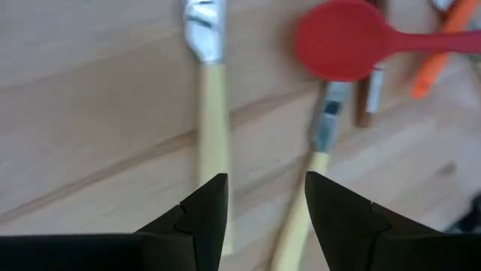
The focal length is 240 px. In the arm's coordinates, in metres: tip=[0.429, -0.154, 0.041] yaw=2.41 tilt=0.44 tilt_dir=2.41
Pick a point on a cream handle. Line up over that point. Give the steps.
Cream handle: at (214, 151)
Where the gripper would land: (236, 154)
Offset right in the image ≈ -0.013 m
Offset up in the image ≈ 0.004 m
Image right, in the arm's axes = (cos(yaw), sin(yaw)) = (cos(2.41), sin(2.41)) = (-0.744, 0.668)
Image up, in the arm's axes = (-sin(yaw), cos(yaw)) = (-0.668, -0.744)
Move = offset right · image right + offset up · image up = -0.013 · (-0.744, 0.668) + 0.004 · (-0.668, -0.744) = (0.007, -0.012) m
New position = tip + move = (0.429, -0.154) + (0.007, -0.012) = (0.436, -0.166) m
Length of the move = √(0.007² + (-0.012)²) = 0.014 m
Lined up to begin with (within 0.02 m)? 0.014 < 0.02, so yes
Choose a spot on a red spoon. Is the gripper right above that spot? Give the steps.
Red spoon: at (346, 38)
Where the gripper would land: (236, 154)
Offset right in the image ≈ 0.059 m
Offset up in the image ≈ 0.060 m
Image right, in the arm's axes = (cos(yaw), sin(yaw)) = (cos(2.41), sin(2.41)) = (-0.744, 0.668)
Image up, in the arm's axes = (-sin(yaw), cos(yaw)) = (-0.668, -0.744)
Move = offset right · image right + offset up · image up = 0.059 · (-0.744, 0.668) + 0.060 · (-0.668, -0.744) = (-0.084, -0.005) m
New position = tip + move = (0.429, -0.154) + (-0.084, -0.005) = (0.345, -0.159) m
Length of the move = √((-0.084)² + (-0.005)²) = 0.084 m
Lined up (within 0.02 m)? 0.084 ≥ 0.02, so no
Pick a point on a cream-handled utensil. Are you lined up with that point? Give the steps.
Cream-handled utensil: at (204, 12)
Where the gripper would land: (236, 154)
Offset right in the image ≈ -0.014 m
Offset up in the image ≈ 0.071 m
Image right, in the arm's axes = (cos(yaw), sin(yaw)) = (cos(2.41), sin(2.41)) = (-0.744, 0.668)
Image up, in the arm's axes = (-sin(yaw), cos(yaw)) = (-0.668, -0.744)
Move = offset right · image right + offset up · image up = -0.014 · (-0.744, 0.668) + 0.071 · (-0.668, -0.744) = (-0.037, -0.062) m
New position = tip + move = (0.429, -0.154) + (-0.037, -0.062) = (0.392, -0.216) m
Length of the move = √((-0.037)² + (-0.062)²) = 0.072 m
Lined up (within 0.02 m)? 0.072 ≥ 0.02, so no
